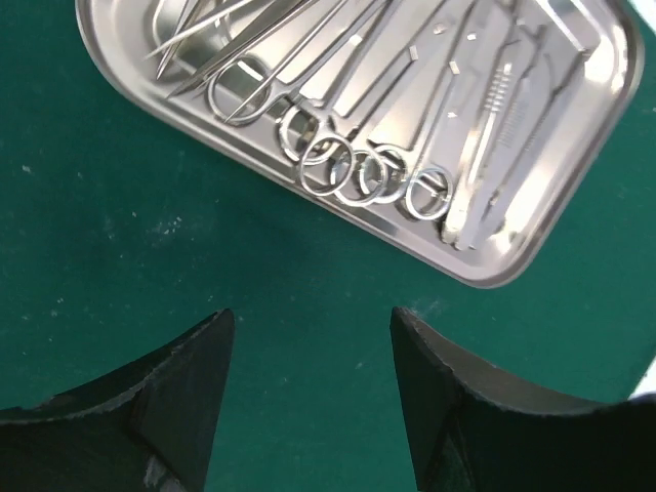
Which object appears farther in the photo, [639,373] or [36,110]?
[639,373]

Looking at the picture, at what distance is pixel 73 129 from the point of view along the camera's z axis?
14.9 cm

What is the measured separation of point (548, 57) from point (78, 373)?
0.909ft

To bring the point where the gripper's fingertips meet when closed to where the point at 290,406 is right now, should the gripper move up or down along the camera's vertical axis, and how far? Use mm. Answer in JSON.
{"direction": "down", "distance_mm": 61}

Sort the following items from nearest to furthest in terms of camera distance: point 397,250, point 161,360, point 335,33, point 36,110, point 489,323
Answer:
1. point 161,360
2. point 36,110
3. point 335,33
4. point 397,250
5. point 489,323

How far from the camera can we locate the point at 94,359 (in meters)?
0.17

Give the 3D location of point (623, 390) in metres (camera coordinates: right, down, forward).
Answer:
(0.236, 0.115, 0.323)

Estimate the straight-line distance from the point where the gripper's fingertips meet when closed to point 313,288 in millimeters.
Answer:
53

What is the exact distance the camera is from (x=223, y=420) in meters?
0.20

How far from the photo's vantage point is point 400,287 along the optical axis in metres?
0.22

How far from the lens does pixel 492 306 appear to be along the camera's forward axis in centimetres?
24.8

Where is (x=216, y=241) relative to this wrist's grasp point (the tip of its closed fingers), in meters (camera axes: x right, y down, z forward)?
(-0.044, -0.028, 0.030)

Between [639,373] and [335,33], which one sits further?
[639,373]

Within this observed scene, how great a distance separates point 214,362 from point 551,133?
0.21 m

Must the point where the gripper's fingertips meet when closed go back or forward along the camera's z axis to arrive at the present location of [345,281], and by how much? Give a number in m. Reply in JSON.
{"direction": "forward", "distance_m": 0.058}

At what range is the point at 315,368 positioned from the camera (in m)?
0.21

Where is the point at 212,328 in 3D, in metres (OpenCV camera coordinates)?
(-0.038, 0.024, 0.123)

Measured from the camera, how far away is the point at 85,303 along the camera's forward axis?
0.545 feet

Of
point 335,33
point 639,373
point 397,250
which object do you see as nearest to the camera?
point 335,33

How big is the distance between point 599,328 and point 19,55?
363mm

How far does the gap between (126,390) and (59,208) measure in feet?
0.36

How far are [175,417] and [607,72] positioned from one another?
27.0 centimetres

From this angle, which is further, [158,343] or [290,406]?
[290,406]

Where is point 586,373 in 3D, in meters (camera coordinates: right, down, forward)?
(0.192, 0.095, 0.301)

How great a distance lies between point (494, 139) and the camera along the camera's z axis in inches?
8.36

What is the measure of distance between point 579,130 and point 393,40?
13.0cm

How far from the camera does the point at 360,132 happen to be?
0.18 metres
